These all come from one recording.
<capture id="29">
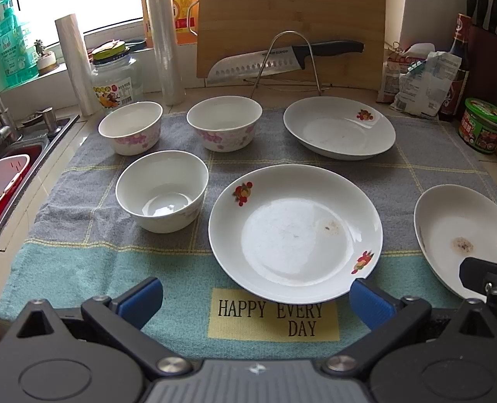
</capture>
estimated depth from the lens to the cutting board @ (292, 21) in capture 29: 0.45 metres.
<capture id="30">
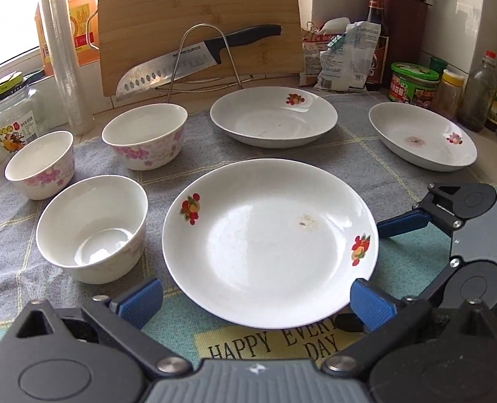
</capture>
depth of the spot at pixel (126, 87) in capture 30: 0.42 metres.
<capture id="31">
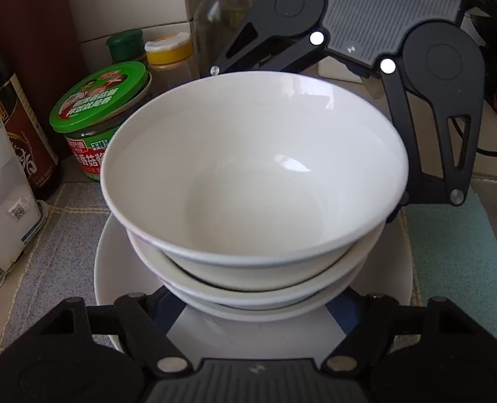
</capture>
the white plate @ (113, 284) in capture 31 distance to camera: 0.14 metres.
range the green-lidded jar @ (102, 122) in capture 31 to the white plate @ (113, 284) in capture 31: 0.13 metres.
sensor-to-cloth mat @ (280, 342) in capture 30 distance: 0.19 metres.
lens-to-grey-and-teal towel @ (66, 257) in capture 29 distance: 0.31 metres.
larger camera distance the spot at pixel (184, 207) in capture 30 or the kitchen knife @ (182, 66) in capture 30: The kitchen knife @ (182, 66) in capture 30.
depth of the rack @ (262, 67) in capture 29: 0.49 metres.
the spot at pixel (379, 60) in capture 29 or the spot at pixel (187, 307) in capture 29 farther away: The spot at pixel (379, 60) in capture 29.
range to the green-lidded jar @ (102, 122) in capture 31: 0.21 metres.
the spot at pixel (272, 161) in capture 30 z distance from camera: 0.30 metres.
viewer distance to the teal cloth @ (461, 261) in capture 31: 0.18 metres.
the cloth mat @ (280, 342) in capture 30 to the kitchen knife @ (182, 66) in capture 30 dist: 0.42 metres.
